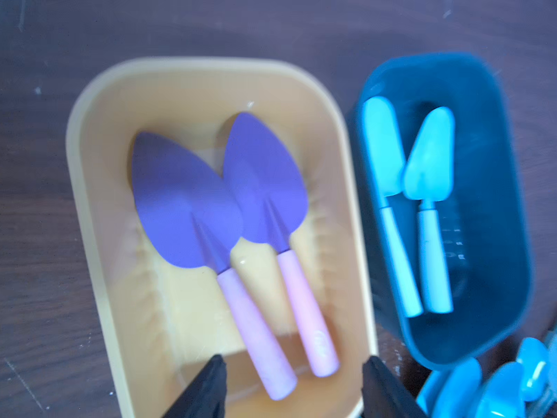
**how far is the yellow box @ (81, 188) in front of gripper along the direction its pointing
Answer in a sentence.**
Along the gripper's pointing direction, the yellow box @ (81, 188) lies ahead of the fingertips by 0.053m.

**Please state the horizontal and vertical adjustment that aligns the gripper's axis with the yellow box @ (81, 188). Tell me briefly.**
The gripper should go 0.109m left and 0.047m up.

